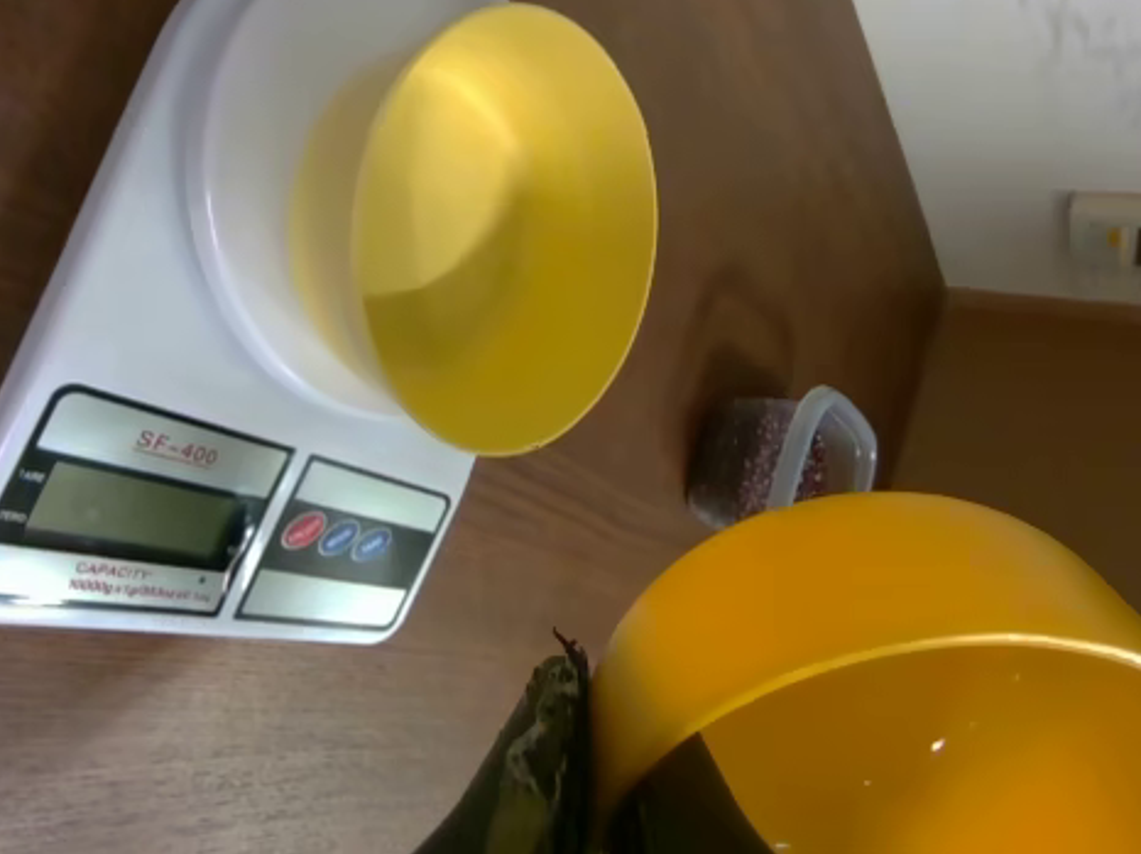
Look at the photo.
If I put my fingers on the left side of the display near [104, 505], from the camera's view, are they between the display near [104, 505] and the blue TARE button near [341, 532]?

No.

Which side edge of the image does the display near [104, 505] manage to be nearer to than the blue TARE button near [341, 532], right or left?

Left.

